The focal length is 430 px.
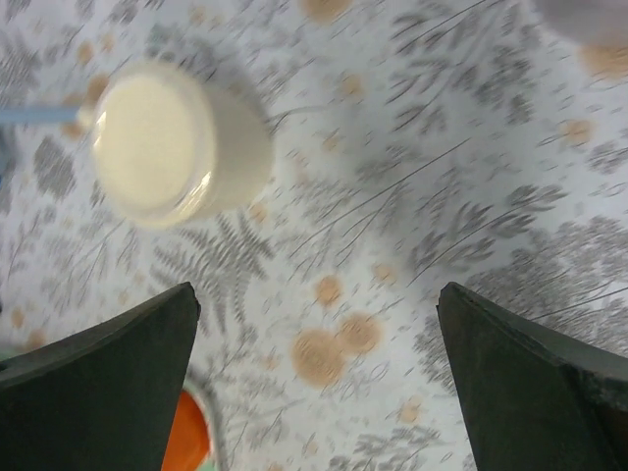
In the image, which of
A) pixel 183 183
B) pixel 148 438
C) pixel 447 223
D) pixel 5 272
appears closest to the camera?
pixel 148 438

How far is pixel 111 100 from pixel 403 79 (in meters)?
0.186

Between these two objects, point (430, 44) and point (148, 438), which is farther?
point (430, 44)

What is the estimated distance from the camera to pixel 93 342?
0.091m

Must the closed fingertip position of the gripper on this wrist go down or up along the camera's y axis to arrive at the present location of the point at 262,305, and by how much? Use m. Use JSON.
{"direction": "down", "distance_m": 0.036}

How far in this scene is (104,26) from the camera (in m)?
0.370

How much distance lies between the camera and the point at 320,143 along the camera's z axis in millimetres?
305

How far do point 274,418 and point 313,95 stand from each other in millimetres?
258

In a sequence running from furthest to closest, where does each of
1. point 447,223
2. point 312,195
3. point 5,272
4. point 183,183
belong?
point 5,272
point 312,195
point 447,223
point 183,183

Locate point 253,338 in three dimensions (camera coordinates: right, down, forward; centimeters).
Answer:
(-4.9, 8.4, 34.8)

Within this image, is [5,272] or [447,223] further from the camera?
[5,272]

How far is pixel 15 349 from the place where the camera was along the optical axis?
475 millimetres

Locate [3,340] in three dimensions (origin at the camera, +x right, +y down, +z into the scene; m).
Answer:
(-0.355, 0.120, 0.483)

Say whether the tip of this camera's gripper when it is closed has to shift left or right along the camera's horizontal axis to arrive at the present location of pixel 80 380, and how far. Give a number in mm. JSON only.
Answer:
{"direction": "left", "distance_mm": 44}

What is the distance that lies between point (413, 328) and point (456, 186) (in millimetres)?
101

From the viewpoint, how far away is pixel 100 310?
415mm

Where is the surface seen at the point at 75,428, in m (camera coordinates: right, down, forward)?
(-0.043, 0.035, 0.076)

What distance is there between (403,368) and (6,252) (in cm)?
43.7

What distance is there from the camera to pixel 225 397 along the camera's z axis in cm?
36.8

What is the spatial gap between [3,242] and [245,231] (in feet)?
1.016

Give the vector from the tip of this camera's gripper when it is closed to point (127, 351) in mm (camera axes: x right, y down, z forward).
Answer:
(-43, 6, -53)

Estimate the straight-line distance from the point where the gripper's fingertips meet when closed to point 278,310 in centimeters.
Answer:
19.3

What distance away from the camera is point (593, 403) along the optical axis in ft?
0.209

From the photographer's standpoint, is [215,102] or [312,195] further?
[312,195]

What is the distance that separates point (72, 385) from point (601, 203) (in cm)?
27.2

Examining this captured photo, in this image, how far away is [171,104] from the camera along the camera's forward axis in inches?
9.77

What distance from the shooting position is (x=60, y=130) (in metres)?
0.406
